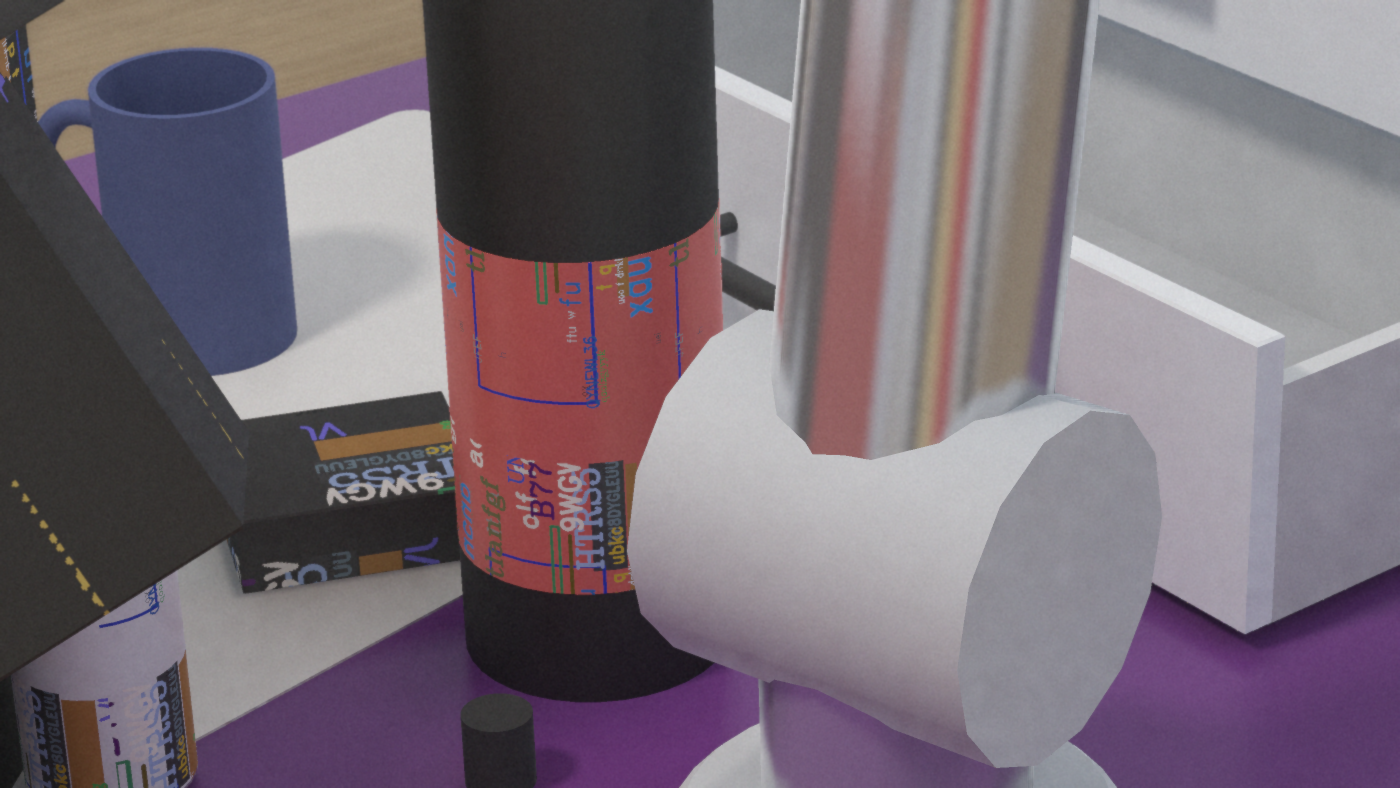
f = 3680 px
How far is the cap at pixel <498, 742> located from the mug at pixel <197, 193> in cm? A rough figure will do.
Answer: approximately 32 centimeters
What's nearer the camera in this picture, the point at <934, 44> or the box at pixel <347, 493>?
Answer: the point at <934, 44>
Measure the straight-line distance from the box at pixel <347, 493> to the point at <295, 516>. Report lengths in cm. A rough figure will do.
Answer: approximately 2 centimeters
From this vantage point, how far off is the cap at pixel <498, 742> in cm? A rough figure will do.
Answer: approximately 112 centimeters
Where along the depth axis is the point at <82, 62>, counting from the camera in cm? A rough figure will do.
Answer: approximately 342 centimeters
